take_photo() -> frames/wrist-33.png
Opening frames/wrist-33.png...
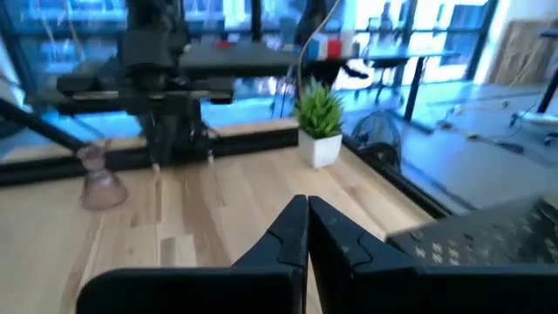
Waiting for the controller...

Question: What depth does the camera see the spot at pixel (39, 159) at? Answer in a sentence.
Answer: The camera is separated from the spot at pixel (39, 159) by 57.1 cm.

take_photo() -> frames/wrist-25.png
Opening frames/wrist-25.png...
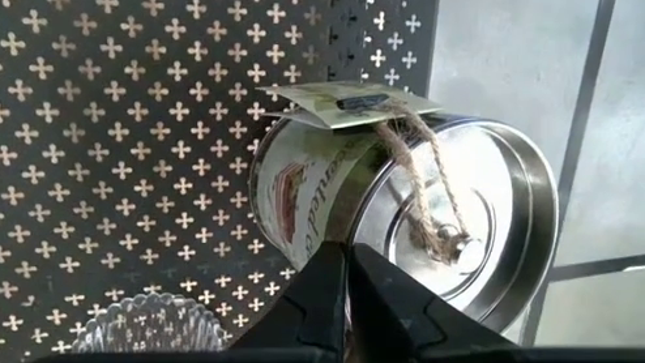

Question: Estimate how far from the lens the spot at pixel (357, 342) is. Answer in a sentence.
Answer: Relative to the camera, the spot at pixel (357, 342) sits at a depth of 9.0 cm.

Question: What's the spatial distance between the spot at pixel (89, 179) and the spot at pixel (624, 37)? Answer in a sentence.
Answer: The spot at pixel (89, 179) and the spot at pixel (624, 37) are 188.2 cm apart.

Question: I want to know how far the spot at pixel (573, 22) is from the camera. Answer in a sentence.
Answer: The spot at pixel (573, 22) sits 124.4 cm from the camera.

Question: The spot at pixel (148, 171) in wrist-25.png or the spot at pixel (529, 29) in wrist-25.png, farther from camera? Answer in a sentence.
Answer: Comparing how far the spot at pixel (148, 171) in wrist-25.png and the spot at pixel (529, 29) in wrist-25.png are from the camera, the farther is the spot at pixel (529, 29) in wrist-25.png.

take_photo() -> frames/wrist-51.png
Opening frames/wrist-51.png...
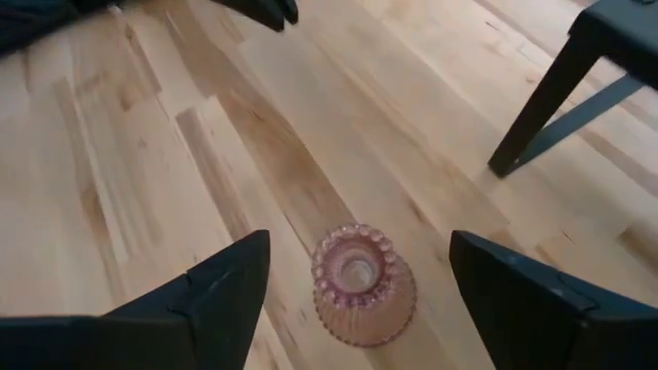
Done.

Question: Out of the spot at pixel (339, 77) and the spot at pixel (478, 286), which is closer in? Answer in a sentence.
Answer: In the depth comparison of the spot at pixel (339, 77) and the spot at pixel (478, 286), the closer one is the spot at pixel (478, 286).

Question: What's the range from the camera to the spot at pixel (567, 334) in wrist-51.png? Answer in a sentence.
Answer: Measured from the camera, the spot at pixel (567, 334) in wrist-51.png is 6.1 cm away.

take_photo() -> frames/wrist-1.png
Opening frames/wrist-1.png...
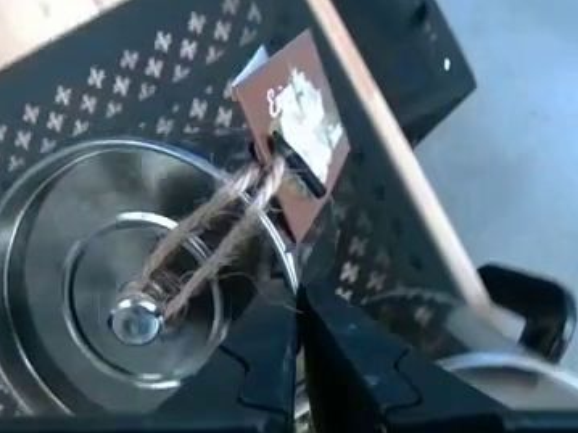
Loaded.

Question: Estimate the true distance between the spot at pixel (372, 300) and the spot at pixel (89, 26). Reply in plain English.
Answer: Straight-line distance, the spot at pixel (372, 300) to the spot at pixel (89, 26): 16.4 cm.

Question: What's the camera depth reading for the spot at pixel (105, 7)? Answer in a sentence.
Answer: The distance between the lens and the spot at pixel (105, 7) is 35.2 cm.

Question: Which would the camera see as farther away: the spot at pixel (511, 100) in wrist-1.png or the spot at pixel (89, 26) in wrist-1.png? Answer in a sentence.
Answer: Between the spot at pixel (511, 100) in wrist-1.png and the spot at pixel (89, 26) in wrist-1.png, the more distant from the lens is the spot at pixel (511, 100) in wrist-1.png.

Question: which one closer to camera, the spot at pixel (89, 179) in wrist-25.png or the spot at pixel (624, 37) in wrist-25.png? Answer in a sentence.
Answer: The nearer to the camera, of the spot at pixel (89, 179) in wrist-25.png and the spot at pixel (624, 37) in wrist-25.png, is the spot at pixel (89, 179) in wrist-25.png.

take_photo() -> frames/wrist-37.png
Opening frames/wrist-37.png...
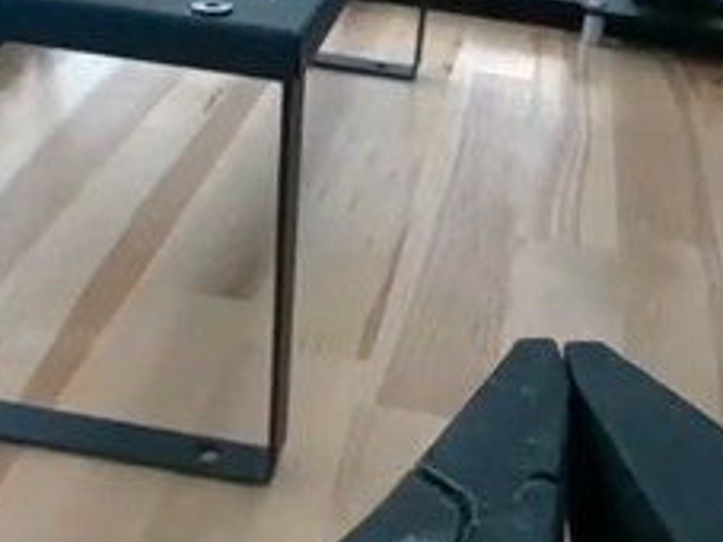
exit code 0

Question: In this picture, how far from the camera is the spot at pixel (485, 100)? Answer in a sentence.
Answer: The spot at pixel (485, 100) lies at roughly 54.7 cm from the camera.

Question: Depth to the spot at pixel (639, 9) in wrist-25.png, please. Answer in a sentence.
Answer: The spot at pixel (639, 9) in wrist-25.png has a depth from the camera of 153.1 cm.

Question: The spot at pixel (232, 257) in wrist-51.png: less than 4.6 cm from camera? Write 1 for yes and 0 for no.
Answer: 0

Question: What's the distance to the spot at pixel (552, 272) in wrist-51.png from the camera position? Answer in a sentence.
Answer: The distance from the camera to the spot at pixel (552, 272) in wrist-51.png is 7.4 cm.

